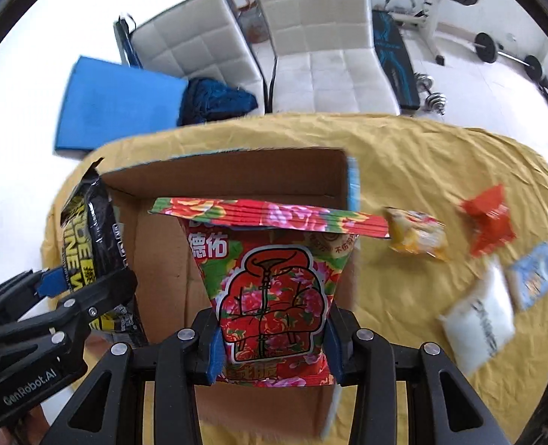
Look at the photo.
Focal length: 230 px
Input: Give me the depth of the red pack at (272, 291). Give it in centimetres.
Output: Around 8.5 centimetres.
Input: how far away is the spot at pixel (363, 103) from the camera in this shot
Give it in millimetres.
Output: I'd say 618 millimetres.
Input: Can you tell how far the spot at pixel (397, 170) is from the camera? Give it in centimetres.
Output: Its depth is about 26.0 centimetres.
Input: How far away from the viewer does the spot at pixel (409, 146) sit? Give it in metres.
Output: 0.265 metres.
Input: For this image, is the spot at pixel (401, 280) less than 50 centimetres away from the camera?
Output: Yes
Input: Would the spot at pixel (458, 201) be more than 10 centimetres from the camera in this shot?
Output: Yes
